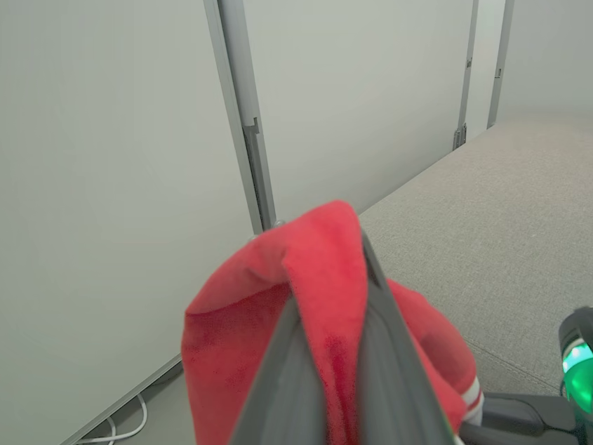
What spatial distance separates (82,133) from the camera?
53.0 centimetres

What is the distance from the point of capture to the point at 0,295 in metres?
0.523

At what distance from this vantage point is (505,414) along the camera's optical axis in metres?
0.138

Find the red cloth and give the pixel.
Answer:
[292,279]

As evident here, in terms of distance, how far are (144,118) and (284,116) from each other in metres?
0.298

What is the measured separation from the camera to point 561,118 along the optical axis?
0.965 meters

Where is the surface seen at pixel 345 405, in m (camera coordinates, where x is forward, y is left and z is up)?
(0.063, -0.009, -0.034)

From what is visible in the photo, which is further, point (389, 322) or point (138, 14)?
point (138, 14)

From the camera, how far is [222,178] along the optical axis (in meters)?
0.716

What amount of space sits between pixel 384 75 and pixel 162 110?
0.652 metres

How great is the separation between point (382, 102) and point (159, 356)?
873mm

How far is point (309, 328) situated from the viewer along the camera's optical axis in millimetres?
68

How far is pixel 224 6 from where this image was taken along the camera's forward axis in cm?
61.3

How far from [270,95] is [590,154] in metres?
0.724

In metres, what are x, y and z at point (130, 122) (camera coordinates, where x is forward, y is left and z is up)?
(0.570, 0.257, 0.157)

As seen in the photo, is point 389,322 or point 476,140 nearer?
point 389,322

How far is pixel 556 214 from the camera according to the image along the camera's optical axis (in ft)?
1.655

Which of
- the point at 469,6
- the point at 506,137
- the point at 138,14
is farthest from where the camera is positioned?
the point at 469,6
